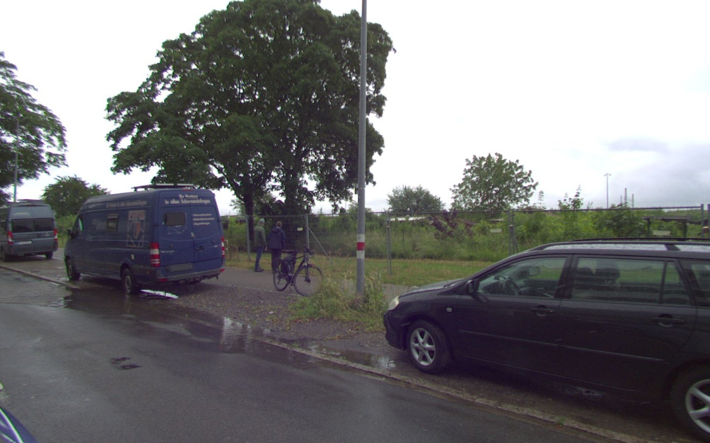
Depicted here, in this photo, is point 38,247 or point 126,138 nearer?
point 38,247

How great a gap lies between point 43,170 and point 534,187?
198 feet

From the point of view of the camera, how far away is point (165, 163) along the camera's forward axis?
22.8 meters

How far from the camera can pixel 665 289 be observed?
458cm

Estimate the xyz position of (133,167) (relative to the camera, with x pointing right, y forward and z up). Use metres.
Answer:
(-12.15, 23.17, 2.86)

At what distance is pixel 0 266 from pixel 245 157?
13.0m

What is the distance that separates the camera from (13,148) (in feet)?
102

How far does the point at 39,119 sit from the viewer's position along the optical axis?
1116 inches

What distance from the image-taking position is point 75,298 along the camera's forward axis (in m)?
10.5

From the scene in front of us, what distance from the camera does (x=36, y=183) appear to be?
27.8m

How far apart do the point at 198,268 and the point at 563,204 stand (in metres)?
15.6

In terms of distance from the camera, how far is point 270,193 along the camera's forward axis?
77.2ft

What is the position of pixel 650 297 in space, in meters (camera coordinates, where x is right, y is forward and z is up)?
(3.25, 4.72, -0.82)

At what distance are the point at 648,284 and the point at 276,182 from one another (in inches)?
838

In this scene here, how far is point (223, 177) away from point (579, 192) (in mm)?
19992

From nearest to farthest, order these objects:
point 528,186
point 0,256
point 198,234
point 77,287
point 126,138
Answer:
point 198,234 < point 77,287 < point 0,256 < point 126,138 < point 528,186

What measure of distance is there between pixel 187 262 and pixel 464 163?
199 ft

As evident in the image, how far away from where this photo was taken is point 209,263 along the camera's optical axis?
10.8 metres

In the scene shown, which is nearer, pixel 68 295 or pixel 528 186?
pixel 68 295

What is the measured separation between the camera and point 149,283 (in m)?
9.92

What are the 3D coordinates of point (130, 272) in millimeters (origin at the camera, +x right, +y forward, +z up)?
(-5532, 10400, -1224)

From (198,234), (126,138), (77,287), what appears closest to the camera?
(198,234)

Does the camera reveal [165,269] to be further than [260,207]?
No
